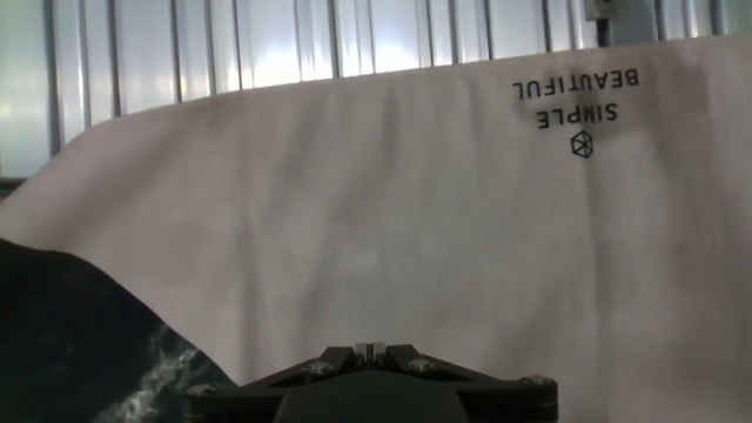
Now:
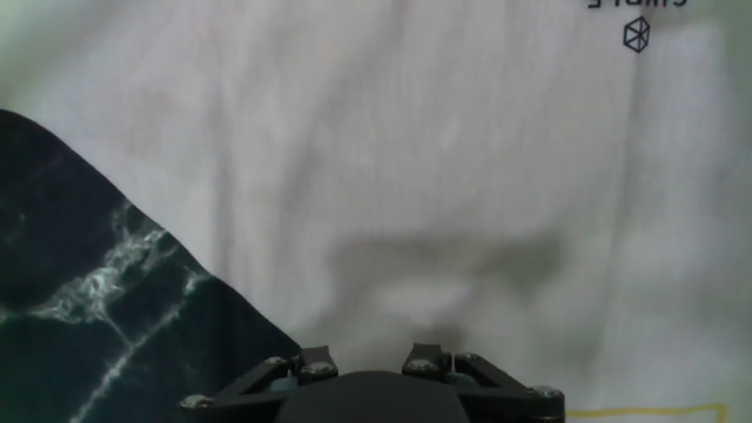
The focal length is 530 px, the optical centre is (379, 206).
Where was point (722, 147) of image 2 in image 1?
[675, 228]
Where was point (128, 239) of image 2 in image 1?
[164, 360]
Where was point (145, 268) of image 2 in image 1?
[178, 388]
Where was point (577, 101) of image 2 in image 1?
[544, 202]
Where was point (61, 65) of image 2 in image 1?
[113, 211]
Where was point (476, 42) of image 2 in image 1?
[453, 163]
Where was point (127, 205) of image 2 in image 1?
[164, 328]
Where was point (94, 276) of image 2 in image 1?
[131, 400]
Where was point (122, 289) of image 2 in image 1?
[157, 411]
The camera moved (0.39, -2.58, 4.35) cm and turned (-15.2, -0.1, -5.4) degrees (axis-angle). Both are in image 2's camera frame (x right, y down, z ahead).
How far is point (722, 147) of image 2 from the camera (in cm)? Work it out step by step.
Match in image 1: (675, 228)
Lens distortion: small
Corrected for the turn = (675, 228) rotated by (15.2, 0.1, 5.4) degrees = (685, 114)
Disparity in x = 685 - 722 = -37 px
Pixels from centre = 685 - 379 = 306 px
Depth = (focal length * move right - pixels from centre * move ahead) / disparity = (530 * 0.39 - 306 * 4.35) / (-37) = (206.7 - 1331.1) / (-37) = -1124.4 / (-37) = 30.4 cm
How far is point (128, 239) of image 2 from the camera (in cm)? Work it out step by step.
Match in image 1: (164, 360)
Lens distortion: small
Corrected for the turn = (164, 360) rotated by (15.2, 0.1, 5.4) degrees = (166, 196)
Disparity in y = 196 - 239 = -43 px
Pixels from centre = 196 - 206 = -10 px
Depth = (focal length * move down - pixels from centre * move ahead) / disparity = (530 * (-2.58) - (-10) * 4.35) / (-43) = (-1367.4 - (-43.5)) / (-43) = -1323.9 / (-43) = 30.8 cm
